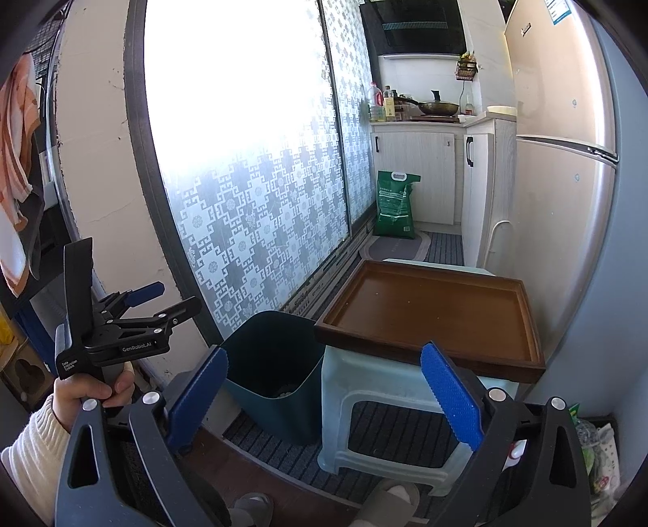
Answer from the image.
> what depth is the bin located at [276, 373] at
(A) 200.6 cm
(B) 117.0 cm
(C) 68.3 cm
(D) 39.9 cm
C
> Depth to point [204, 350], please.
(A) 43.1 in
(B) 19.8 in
B
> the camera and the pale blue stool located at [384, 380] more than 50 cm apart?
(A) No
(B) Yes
A
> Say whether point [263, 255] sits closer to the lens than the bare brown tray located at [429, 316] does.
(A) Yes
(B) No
B
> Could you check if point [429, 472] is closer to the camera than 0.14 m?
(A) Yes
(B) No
B
